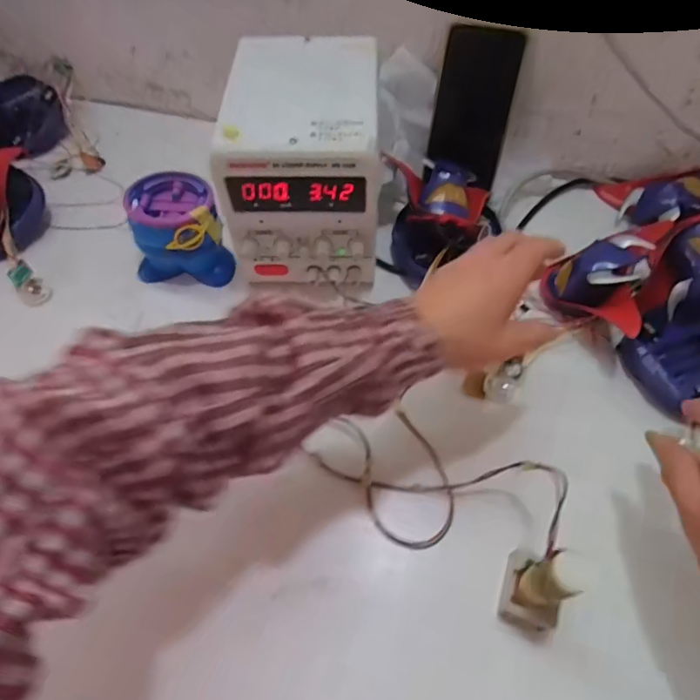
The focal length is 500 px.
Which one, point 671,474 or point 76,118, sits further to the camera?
point 76,118

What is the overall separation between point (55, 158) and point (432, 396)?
0.526 meters

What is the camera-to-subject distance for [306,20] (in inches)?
19.53

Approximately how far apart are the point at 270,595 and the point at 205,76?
1.811 ft

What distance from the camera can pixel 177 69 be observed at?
0.594 m

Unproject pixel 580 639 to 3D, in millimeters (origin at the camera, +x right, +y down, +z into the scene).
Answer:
(165, 208, 359)

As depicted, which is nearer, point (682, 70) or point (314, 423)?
point (314, 423)

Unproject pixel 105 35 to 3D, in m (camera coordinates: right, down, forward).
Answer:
(-0.290, -0.373, 0.594)

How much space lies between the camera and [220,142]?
0.369m

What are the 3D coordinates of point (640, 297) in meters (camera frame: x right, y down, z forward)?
(0.257, -0.047, 0.443)

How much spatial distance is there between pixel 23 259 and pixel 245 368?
1.227 feet

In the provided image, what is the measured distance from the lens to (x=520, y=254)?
1.062 ft

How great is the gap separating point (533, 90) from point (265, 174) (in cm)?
30.7

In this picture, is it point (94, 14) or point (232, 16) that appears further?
point (94, 14)

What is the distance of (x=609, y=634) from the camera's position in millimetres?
352

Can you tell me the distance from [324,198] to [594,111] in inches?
12.20

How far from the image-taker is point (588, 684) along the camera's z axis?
0.346 m

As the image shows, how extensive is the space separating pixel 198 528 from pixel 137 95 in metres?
0.549

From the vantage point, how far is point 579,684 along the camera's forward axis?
0.349 meters

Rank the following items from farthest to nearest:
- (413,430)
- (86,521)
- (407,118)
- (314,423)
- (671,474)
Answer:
(407,118)
(413,430)
(671,474)
(314,423)
(86,521)

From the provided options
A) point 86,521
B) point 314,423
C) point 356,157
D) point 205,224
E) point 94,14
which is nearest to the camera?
point 86,521

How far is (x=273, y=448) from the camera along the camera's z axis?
259 millimetres

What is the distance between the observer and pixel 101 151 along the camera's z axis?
593 mm
